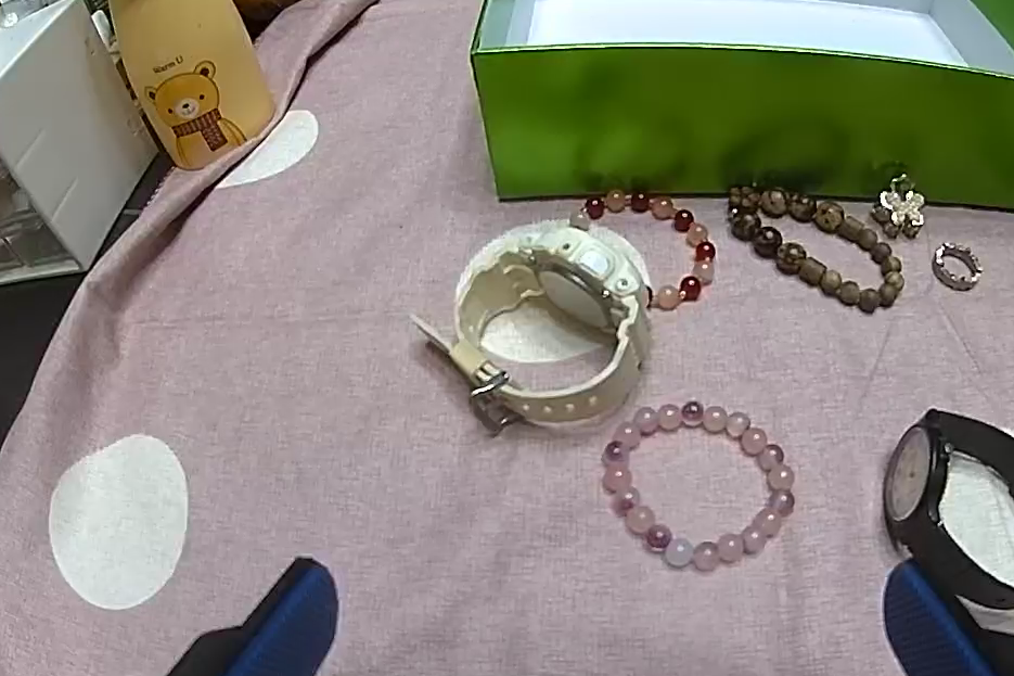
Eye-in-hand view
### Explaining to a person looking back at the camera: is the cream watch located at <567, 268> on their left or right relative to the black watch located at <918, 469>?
right

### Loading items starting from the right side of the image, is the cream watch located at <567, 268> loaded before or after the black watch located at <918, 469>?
after

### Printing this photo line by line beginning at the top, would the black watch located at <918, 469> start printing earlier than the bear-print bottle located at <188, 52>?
no

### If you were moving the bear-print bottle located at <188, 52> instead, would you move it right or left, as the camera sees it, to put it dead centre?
right

